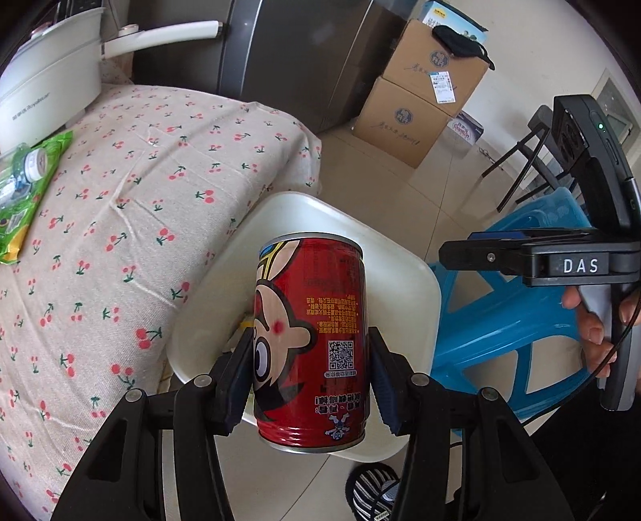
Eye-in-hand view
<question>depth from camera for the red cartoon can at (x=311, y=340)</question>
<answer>8.6 centimetres</answer>
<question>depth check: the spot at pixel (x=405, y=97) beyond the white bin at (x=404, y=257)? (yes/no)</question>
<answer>Yes</answer>
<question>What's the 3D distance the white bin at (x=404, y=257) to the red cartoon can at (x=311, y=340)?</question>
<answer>21.0 centimetres</answer>
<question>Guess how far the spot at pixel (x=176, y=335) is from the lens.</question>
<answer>14.8 centimetres</answer>
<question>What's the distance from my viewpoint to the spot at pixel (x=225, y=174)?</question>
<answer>18.5 centimetres</answer>
